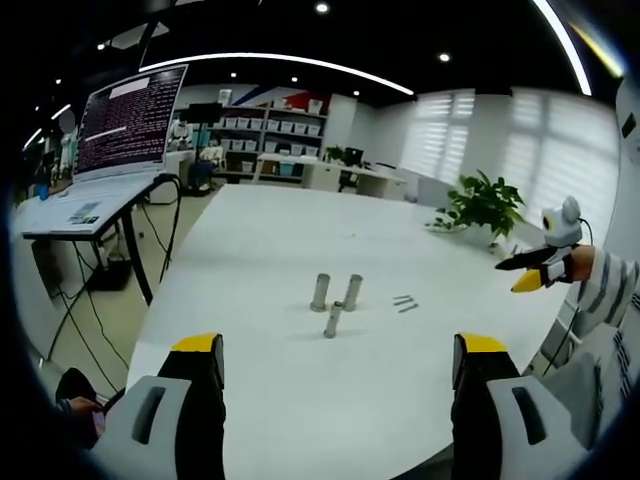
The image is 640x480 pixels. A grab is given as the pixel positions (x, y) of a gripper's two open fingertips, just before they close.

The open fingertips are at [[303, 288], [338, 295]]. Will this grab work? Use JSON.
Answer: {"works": true}

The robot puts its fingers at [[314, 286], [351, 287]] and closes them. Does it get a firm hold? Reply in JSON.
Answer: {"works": false, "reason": "blocked"}

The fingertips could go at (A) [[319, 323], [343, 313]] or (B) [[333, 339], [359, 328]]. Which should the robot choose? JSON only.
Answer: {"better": "A", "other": "misses"}

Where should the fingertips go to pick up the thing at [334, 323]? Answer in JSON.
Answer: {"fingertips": [[326, 307], [341, 333]]}

